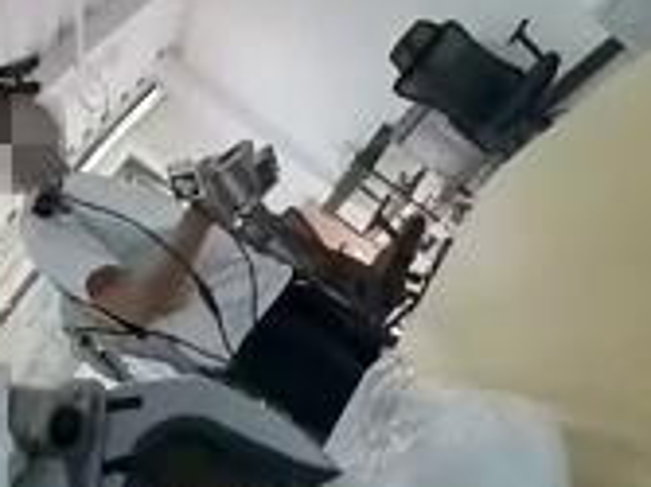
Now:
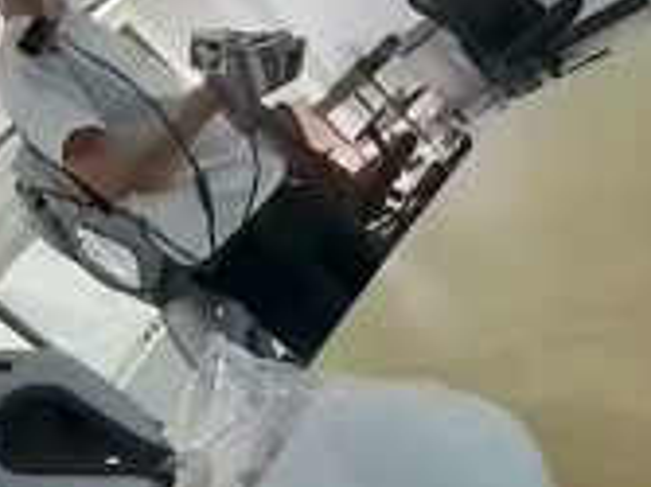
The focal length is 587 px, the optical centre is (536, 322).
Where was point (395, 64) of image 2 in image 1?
[393, 152]
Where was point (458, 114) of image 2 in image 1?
[461, 190]
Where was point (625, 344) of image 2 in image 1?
[616, 389]
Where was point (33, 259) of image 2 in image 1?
hidden
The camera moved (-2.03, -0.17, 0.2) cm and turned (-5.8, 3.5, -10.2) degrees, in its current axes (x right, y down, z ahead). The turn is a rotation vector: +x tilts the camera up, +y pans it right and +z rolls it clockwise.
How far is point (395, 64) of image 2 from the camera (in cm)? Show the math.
Match in image 1: (393, 152)
Lens distortion: too large to triangulate
Depth by eye ≈ 440.1 cm
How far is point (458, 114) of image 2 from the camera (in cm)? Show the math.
Match in image 1: (461, 190)
Lens distortion: too large to triangulate
Depth by eye ≈ 448.1 cm
